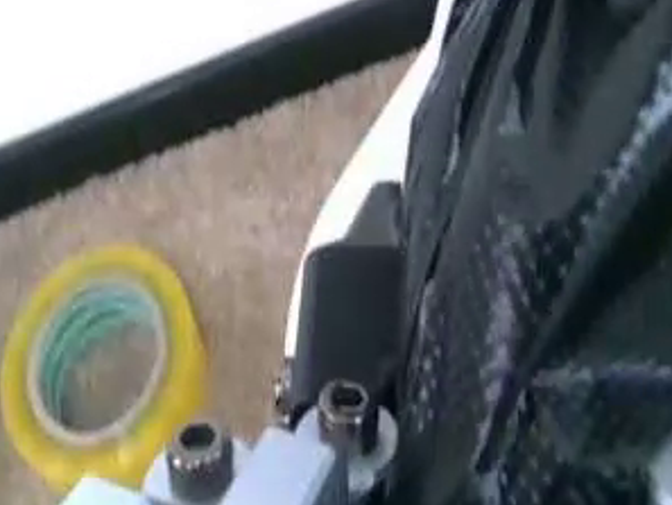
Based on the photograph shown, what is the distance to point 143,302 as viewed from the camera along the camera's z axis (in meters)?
0.480

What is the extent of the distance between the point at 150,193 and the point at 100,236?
0.142 ft

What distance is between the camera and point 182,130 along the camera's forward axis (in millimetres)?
562

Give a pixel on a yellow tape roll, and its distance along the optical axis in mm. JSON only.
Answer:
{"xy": [102, 363], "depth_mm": 497}

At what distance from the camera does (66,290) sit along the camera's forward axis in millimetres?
481

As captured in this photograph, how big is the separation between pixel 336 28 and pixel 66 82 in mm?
196

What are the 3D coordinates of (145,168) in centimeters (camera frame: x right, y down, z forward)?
(-14.5, -4.9, 56.6)

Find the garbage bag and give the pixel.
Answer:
(648, 134)

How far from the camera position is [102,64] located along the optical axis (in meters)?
0.509

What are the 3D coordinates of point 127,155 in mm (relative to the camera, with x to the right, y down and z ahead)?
(-157, -56, 560)

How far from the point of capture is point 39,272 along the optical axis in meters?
0.537

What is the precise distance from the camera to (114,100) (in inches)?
21.02

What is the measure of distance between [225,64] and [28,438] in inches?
9.26

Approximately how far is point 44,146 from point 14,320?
0.313 ft

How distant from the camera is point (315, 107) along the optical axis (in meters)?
0.576

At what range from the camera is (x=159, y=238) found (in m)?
0.541
